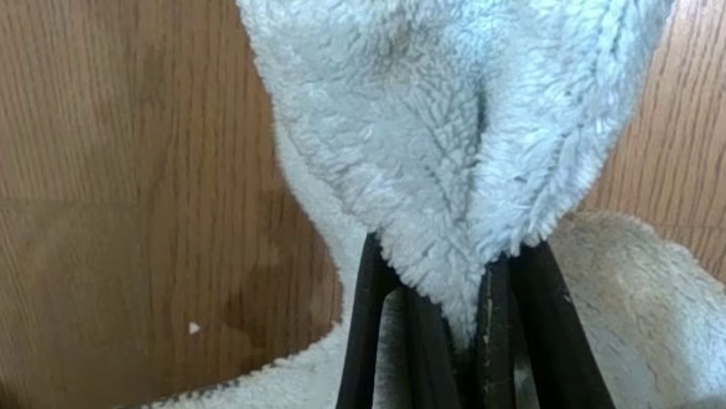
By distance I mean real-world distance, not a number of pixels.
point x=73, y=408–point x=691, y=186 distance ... 17.0 inches
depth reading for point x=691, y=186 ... 18.3 inches
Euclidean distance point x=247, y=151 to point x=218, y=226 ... 2.1 inches
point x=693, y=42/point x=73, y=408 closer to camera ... Point x=693, y=42
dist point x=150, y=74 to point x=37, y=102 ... 2.9 inches
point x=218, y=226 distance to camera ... 19.7 inches
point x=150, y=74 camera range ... 18.7 inches
